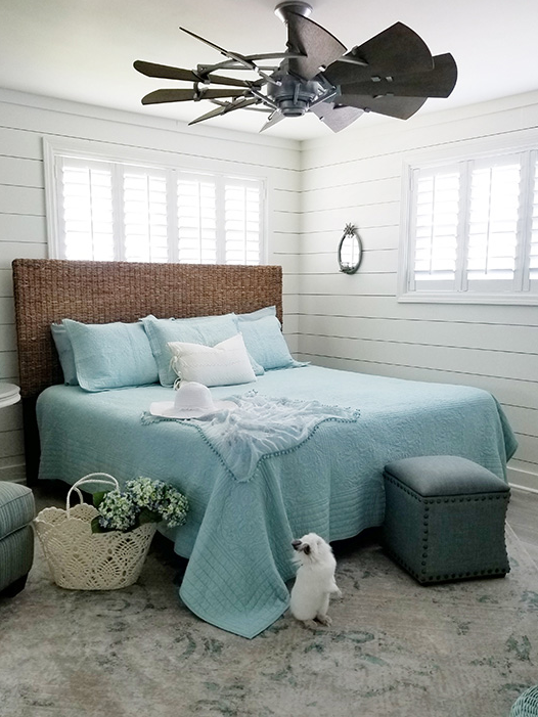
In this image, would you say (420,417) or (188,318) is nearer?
(420,417)

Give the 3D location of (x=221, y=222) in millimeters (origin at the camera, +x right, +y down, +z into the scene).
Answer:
(-366, -1042, 4910)

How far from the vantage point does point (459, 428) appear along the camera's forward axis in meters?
3.29

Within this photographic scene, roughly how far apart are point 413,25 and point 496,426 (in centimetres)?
204

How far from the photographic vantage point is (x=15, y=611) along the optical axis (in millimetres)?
2422

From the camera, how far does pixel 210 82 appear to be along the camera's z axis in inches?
94.8

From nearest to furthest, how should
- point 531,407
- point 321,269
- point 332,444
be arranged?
point 332,444 → point 531,407 → point 321,269

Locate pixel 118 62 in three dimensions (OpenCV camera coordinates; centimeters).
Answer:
(-79, -155, 335)

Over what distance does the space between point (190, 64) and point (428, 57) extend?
1.79m

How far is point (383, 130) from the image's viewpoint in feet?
15.5

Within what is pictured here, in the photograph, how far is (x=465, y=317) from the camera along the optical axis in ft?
14.0

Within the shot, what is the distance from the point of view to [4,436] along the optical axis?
3.96 m

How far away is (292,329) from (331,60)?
137 inches

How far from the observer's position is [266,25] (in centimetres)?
292

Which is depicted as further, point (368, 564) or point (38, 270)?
point (38, 270)

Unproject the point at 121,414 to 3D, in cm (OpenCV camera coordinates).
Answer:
(-73, 28, 313)

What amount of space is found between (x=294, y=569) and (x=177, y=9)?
2.37 meters

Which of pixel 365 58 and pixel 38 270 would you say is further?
pixel 38 270

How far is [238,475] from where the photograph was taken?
2.42 m

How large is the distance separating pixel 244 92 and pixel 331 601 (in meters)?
2.05

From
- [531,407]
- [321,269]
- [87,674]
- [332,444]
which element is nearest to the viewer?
[87,674]

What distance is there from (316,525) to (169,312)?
2294 millimetres

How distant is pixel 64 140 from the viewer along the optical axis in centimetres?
407
